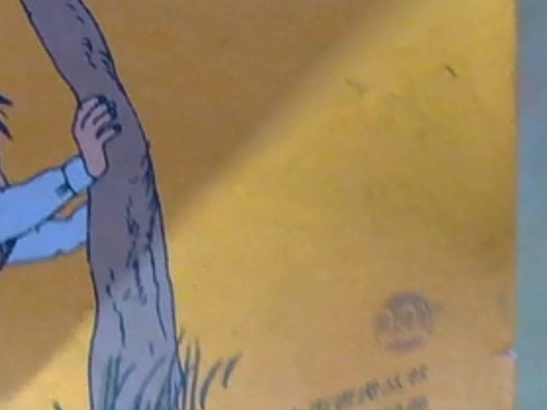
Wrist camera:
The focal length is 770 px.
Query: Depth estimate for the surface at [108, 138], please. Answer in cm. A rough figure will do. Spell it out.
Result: ten centimetres
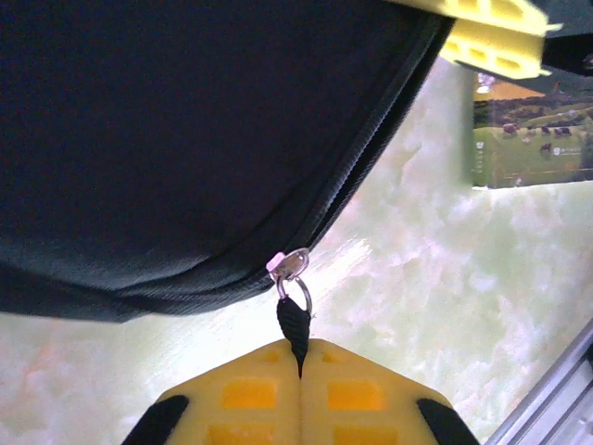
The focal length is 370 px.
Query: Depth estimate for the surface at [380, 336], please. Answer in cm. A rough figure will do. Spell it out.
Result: twenty-two centimetres
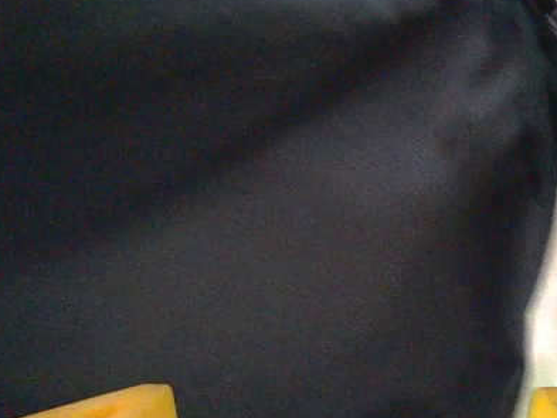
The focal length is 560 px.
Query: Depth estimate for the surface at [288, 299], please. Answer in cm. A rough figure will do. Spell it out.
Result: twenty-four centimetres
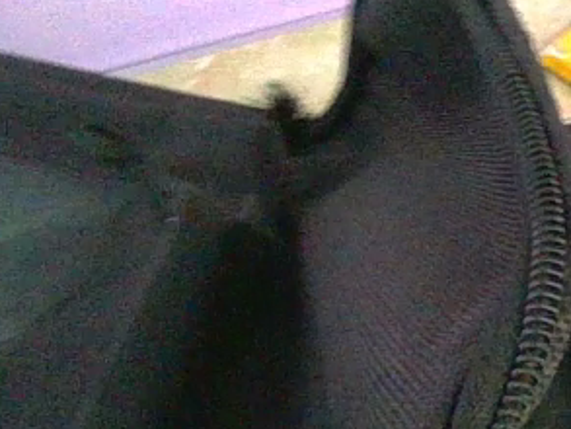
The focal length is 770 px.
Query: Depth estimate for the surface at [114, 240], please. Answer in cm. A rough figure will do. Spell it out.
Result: thirty-one centimetres
